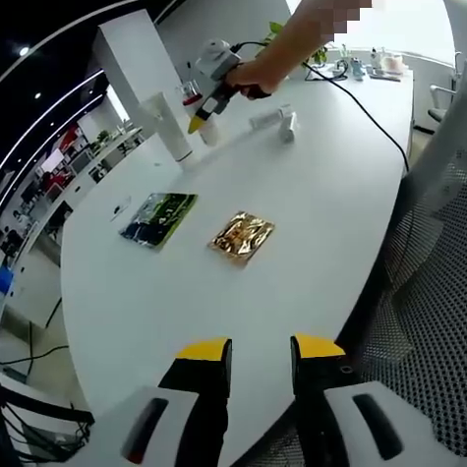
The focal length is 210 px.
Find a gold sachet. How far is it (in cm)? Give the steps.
Position in the image: (242, 236)
Edge pixels: (226, 255), (258, 218)
Size in pixels = √((258 − 226)² + (255 − 218)²) = 49 px
Real size ≈ 6.0 cm
Distance = focal length × real size / size in pixels = 210 × 6.0 / 49 = 25.7 cm
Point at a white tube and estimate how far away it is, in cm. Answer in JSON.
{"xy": [168, 127], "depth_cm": 33.3}
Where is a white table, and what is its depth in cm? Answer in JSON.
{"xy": [326, 220], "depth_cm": 22.1}
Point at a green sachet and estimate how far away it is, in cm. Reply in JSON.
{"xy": [160, 216], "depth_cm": 32.9}
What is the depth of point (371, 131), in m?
0.319
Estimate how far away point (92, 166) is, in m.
1.708
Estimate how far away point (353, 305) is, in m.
0.158
